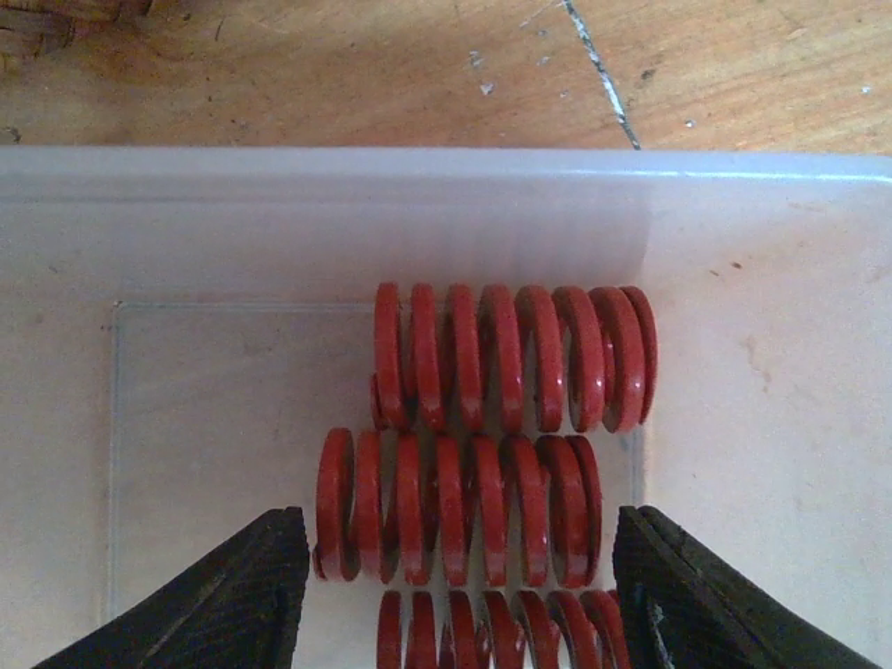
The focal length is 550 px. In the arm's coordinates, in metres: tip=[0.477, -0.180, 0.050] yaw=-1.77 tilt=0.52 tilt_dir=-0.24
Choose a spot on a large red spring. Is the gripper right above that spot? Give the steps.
Large red spring: pixel (484, 337)
Spot straight below the gripper: (459, 531)
Error right in the picture ≈ 0.005 m
Error up in the picture ≈ 0.035 m
Picture right, in the arm's axes = (cos(yaw), sin(yaw)) = (cos(-1.77), sin(-1.77)) = (-0.198, -0.980)
Picture up, in the arm's axes = (-sin(yaw), cos(yaw)) = (0.980, -0.198)
Move = error right × picture right + error up × picture up = 0.005 × (-0.198, -0.980) + 0.035 × (0.980, -0.198) = (0.033, -0.012) m
New position = tip + move = (0.477, -0.180) + (0.033, -0.012) = (0.510, -0.192) m
Distance to move = √(0.033² + (-0.012)²) = 0.035 m
Lined up (within 0.02 m)? 0.035 ≥ 0.02, so no
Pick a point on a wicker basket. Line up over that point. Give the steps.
Wicker basket: pixel (29, 35)
Spot straight below the gripper: (459, 531)
Error right in the picture ≈ -0.093 m
Error up in the picture ≈ 0.103 m
Picture right, in the arm's axes = (cos(yaw), sin(yaw)) = (cos(-1.77), sin(-1.77)) = (-0.198, -0.980)
Picture up, in the arm's axes = (-sin(yaw), cos(yaw)) = (0.980, -0.198)
Move = error right × picture right + error up × picture up = -0.093 × (-0.198, -0.980) + 0.103 × (0.980, -0.198) = (0.119, 0.071) m
New position = tip + move = (0.477, -0.180) + (0.119, 0.071) = (0.596, -0.109) m
Distance to move = √(0.119² + 0.071²) = 0.139 m
Lined up before moving (within 0.02 m)? 0.139 ≥ 0.02, so no
